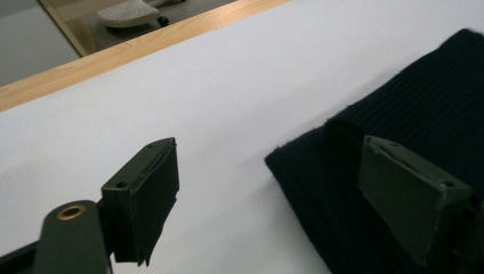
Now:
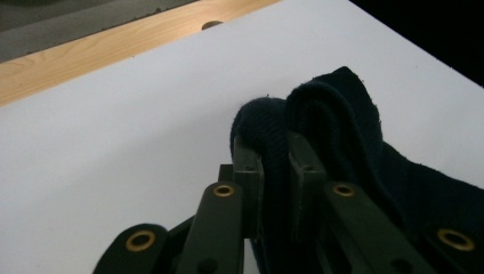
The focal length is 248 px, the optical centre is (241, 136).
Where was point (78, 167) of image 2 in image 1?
[153, 126]
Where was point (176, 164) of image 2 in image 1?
[257, 127]
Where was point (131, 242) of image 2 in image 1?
on the gripper
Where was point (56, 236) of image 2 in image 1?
hidden
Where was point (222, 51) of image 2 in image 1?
[312, 17]
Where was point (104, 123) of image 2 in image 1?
[183, 87]
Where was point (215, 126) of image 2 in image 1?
[305, 87]
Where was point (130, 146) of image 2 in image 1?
[207, 108]
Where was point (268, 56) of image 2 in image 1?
[372, 16]
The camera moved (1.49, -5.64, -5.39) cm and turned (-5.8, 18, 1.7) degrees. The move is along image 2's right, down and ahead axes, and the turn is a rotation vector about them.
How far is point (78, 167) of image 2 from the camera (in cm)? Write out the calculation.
In image 1: (153, 126)
Lens distortion: small
Without the rotation = (153, 126) rotated by (5.8, -18, -1.7) degrees = (48, 101)
Shift in y = 101 − 167 = -66 px
Pixels from centre = 101 − 136 = -35 px
Depth = (focal length × move down − pixels from centre × move ahead) ÷ shift = (248 × (-5.64) − (-35) × (-5.39)) ÷ (-66) = (-1398.72 − 188.65) ÷ (-66) = -1587.37 ÷ (-66) = 24.1 cm
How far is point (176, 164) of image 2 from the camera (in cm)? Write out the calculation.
In image 1: (257, 127)
Lens distortion: small
Without the rotation = (257, 127) rotated by (5.8, -18, -1.7) degrees = (177, 102)
Shift in y = 102 − 164 = -62 px
Pixels from centre = 102 − 136 = -34 px
Depth = (focal length × move down − pixels from centre × move ahead) ÷ shift = (248 × (-5.64) − (-34) × (-5.39)) ÷ (-62) = (-1398.72 − 183.26) ÷ (-62) = -1581.98 ÷ (-62) = 25.5 cm
